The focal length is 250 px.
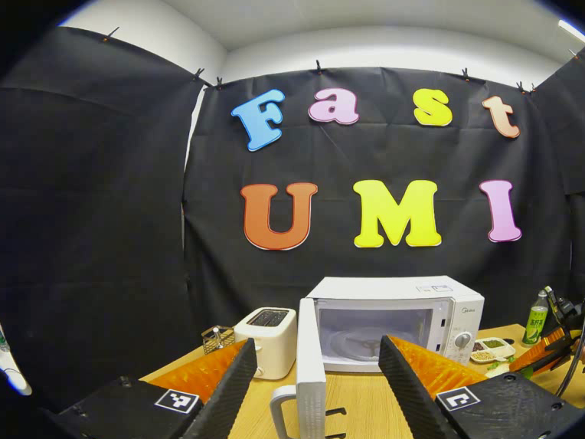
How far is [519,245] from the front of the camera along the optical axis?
2.136ft

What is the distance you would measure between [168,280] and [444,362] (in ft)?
3.01

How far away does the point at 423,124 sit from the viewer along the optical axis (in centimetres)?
86.1

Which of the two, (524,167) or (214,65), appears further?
(214,65)

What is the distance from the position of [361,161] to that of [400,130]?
23.3cm

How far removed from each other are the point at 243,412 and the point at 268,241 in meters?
0.66

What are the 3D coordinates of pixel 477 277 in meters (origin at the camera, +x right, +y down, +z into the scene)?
(0.682, 0.237, 0.694)

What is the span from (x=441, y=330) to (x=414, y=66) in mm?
1339

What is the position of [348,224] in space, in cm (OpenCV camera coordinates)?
(20.1, 1.8, 87.3)

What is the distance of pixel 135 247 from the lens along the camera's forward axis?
722mm

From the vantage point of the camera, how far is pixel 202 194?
0.95 metres

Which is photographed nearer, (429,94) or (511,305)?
(511,305)

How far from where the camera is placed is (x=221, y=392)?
2.93 inches

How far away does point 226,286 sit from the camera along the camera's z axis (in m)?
0.90

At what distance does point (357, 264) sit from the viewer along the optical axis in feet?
2.75

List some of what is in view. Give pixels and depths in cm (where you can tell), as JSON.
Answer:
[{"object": "microwave door", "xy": [311, 386]}, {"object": "toaster", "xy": [267, 331], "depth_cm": 46.0}, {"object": "microwave oven", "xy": [398, 320], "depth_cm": 49.2}]

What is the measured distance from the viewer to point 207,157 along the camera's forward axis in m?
0.98

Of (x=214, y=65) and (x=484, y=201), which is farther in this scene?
(x=214, y=65)
